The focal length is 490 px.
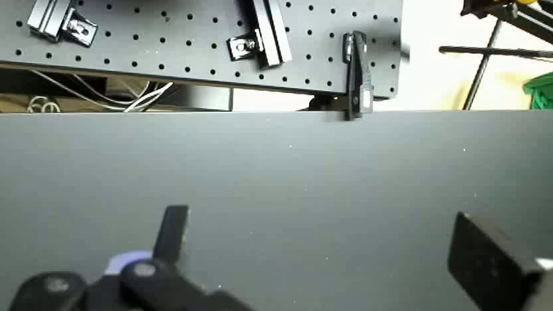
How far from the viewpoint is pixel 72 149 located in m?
0.52

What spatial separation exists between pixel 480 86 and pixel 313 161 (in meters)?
1.34

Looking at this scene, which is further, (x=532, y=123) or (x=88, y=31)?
(x=532, y=123)

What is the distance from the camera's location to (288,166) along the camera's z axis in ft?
2.00

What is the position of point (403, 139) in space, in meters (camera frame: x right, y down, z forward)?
(0.167, -0.021, 0.667)

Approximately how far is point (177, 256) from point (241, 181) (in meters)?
0.46

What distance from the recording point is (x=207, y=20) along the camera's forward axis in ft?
1.86

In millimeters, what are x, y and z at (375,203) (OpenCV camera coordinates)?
(127, 63, 651)

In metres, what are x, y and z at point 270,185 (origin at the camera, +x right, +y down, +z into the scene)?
(-0.009, 0.037, 0.599)

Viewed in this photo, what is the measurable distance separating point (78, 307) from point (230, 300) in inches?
1.27

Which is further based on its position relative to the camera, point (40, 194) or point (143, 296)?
point (40, 194)

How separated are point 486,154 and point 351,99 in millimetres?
226

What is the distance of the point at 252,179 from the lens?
1.940 ft

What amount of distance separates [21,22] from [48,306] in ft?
1.61

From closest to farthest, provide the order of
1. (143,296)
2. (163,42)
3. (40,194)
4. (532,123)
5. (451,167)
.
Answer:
1. (143,296)
2. (40,194)
3. (163,42)
4. (451,167)
5. (532,123)

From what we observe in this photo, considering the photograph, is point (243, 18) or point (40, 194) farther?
point (243, 18)

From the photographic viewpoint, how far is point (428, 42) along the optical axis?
1700 millimetres

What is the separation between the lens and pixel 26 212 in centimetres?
49.9

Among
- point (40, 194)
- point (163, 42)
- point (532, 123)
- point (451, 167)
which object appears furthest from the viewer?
point (532, 123)

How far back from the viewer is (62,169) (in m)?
0.51

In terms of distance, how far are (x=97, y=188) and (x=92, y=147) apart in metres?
0.04

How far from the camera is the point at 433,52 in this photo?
1705 mm

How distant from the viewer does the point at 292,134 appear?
24.04 inches
